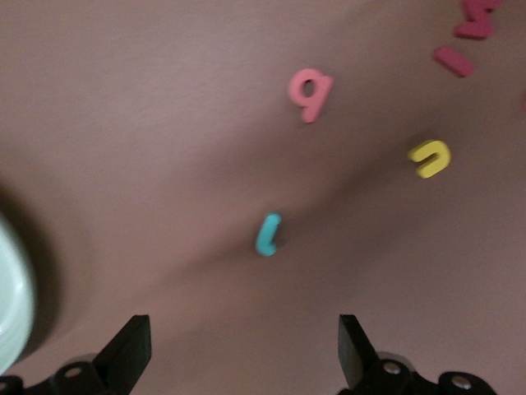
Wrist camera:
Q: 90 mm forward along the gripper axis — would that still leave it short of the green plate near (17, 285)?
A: no
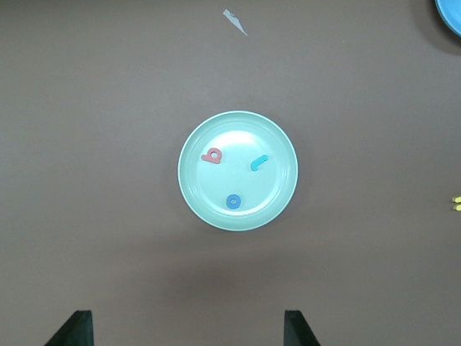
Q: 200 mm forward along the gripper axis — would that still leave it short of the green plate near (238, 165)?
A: yes
